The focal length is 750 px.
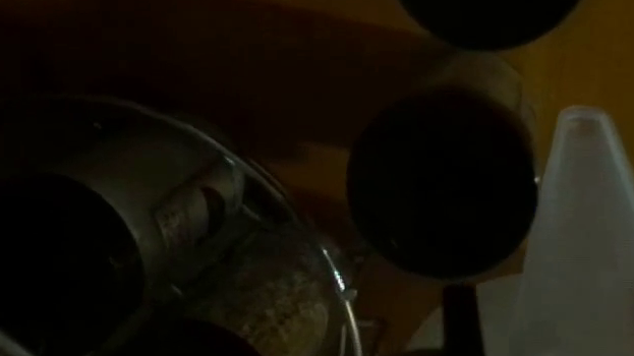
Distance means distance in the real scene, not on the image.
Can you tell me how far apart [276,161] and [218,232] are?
4.6cm

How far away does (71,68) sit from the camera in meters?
0.278

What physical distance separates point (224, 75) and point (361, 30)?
50 millimetres

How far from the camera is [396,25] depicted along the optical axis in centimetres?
24.4

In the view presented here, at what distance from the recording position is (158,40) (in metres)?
0.268

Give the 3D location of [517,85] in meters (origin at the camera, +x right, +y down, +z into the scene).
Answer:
(0.059, -0.027, 0.216)

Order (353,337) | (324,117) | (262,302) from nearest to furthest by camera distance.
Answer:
(262,302) → (353,337) → (324,117)

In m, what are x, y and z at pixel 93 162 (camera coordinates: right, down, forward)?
(-0.058, -0.004, 0.210)

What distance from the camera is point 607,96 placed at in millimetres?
232

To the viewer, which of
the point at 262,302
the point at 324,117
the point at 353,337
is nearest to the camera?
the point at 262,302

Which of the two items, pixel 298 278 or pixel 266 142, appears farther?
pixel 266 142

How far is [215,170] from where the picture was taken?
23.7 centimetres

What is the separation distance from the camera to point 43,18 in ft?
0.907

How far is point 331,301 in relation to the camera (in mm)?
234

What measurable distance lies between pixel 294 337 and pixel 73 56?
132 mm

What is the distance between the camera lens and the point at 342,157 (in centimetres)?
26.1

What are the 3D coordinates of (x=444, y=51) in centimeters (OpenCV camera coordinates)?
(4.1, -4.1, 24.1)

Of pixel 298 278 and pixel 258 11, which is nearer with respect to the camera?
pixel 298 278

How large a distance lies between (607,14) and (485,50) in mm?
93

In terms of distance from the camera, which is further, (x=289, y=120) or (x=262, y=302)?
(x=289, y=120)

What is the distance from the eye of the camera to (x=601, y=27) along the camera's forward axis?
227 millimetres

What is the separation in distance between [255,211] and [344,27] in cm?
6.7
